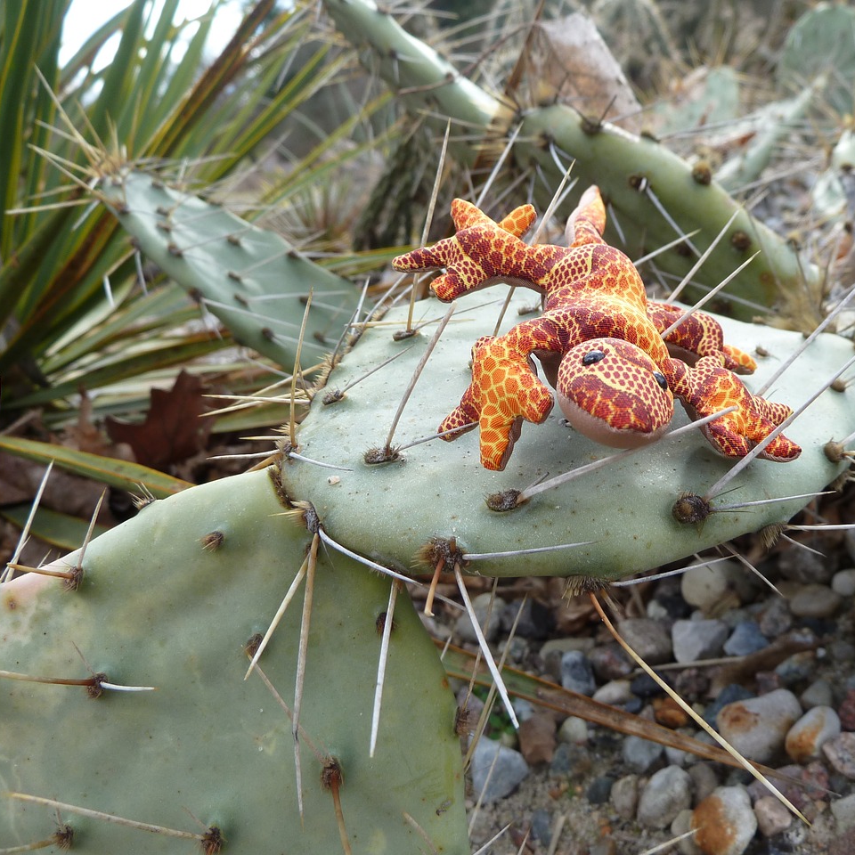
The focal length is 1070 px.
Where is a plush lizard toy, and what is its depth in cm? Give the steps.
Pixel: (590, 345)
Endpoints: (411, 252), (798, 451)
Size in pixels = √((798 - 411)² + (451 - 252)²) = 435 px
True size ≈ 10.1 cm
Depth = focal length × true size / size in pixels = 1070 × 10.1 / 435 = 24.8 cm
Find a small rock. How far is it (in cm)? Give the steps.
Pixel: (760, 723)
Endpoints: (725, 739), (798, 704)
Size in pixels = √((798 - 725)² + (739 - 704)²) = 81 px
True size ≈ 2.6 cm
Depth = focal length × true size / size in pixels = 1070 × 2.6 / 81 = 34.3 cm
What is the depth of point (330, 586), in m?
0.273
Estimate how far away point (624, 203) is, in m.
0.406
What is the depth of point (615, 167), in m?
0.395
